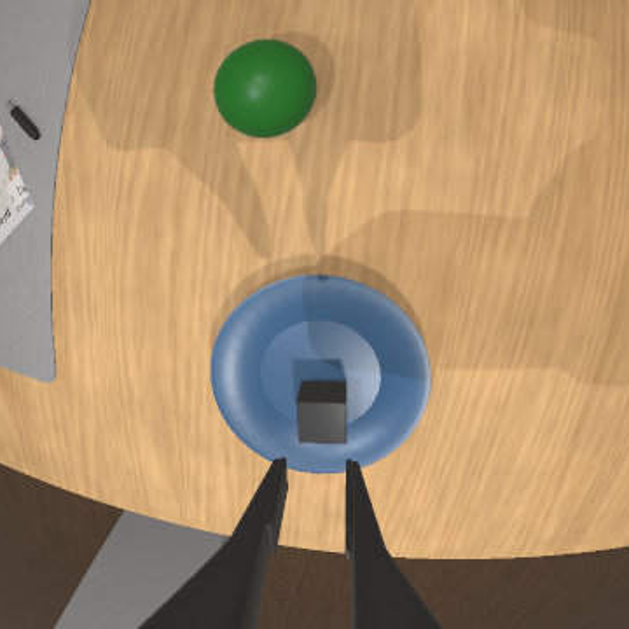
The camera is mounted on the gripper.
Need the left-right offset of the plug wrt the fingertips.
[a] 225 mm to the left
[b] 225 mm to the right
=> [a]
offset fingertips→the ball, gripper frame, all three axes
[a] 27 mm to the right, then 162 mm up, then 66 mm forward
[b] 27 mm to the right, then 162 mm down, then 66 mm forward
[c] 27 mm to the left, then 162 mm up, then 66 mm forward
[d] 27 mm to the left, then 162 mm down, then 66 mm forward
=> [c]
How far left or right of the fingertips is the surface at column 472, row 6?
[a] 93 mm to the left
[b] 93 mm to the right
=> [b]
